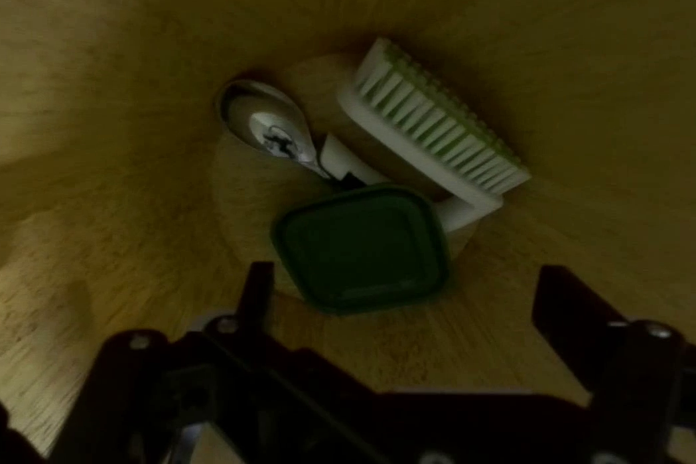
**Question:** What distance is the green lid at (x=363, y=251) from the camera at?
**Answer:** around 27.4 centimetres

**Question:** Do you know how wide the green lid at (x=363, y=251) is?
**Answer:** around 8.8 centimetres

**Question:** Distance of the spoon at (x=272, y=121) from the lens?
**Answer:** around 23.6 centimetres

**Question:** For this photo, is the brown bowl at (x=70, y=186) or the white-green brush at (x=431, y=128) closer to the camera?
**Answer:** the brown bowl

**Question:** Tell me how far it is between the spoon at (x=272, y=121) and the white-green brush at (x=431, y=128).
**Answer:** around 7.5 centimetres

